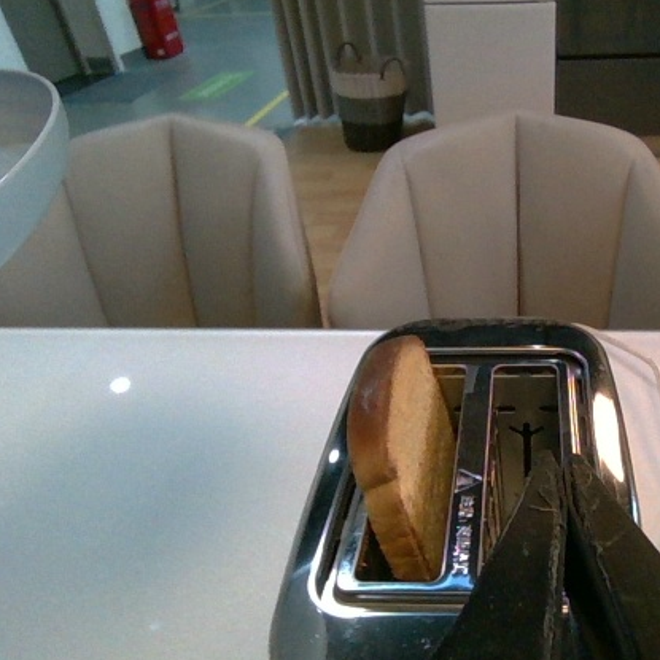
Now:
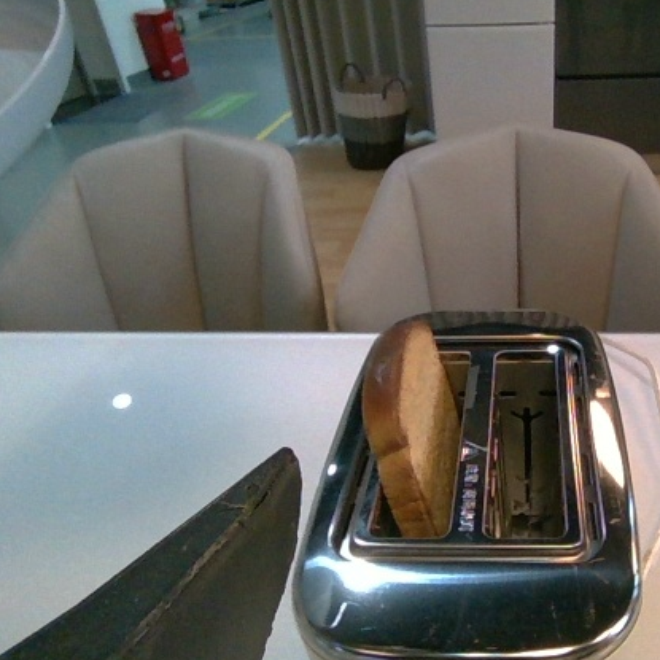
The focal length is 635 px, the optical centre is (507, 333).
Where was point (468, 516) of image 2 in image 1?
[462, 556]
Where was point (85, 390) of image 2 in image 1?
[69, 390]
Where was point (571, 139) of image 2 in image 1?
[573, 125]
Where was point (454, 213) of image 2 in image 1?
[451, 204]
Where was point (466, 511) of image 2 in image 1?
[460, 551]
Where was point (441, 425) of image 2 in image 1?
[434, 447]
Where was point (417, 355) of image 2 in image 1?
[408, 374]
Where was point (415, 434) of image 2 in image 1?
[406, 464]
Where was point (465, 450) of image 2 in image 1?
[460, 478]
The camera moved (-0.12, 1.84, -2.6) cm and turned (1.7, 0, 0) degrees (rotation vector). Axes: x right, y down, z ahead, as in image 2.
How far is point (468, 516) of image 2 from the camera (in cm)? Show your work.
Match in image 1: (462, 556)
Lens distortion: small
Without the rotation = (462, 556) rotated by (-1.7, 0, 0) degrees = (462, 577)
Shift in y = 577 − 516 = 61 px
Pixels from centre = 577 − 333 = 244 px
Depth = (focal length × move down − pixels from centre × move ahead) / shift = (635 × 1.84 − 244 × (-2.6)) / 61 = (1168.4 − (-634.4)) / 61 = 1802.8 / 61 = 29.6 cm
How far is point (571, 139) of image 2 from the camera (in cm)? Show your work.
Match in image 1: (573, 125)
Lens distortion: small
Without the rotation = (573, 125) rotated by (-1.7, 0, 0) degrees = (572, 146)
Shift in y = 146 − 139 = 7 px, too small to triangulate
Depth ≈ 87.9 cm
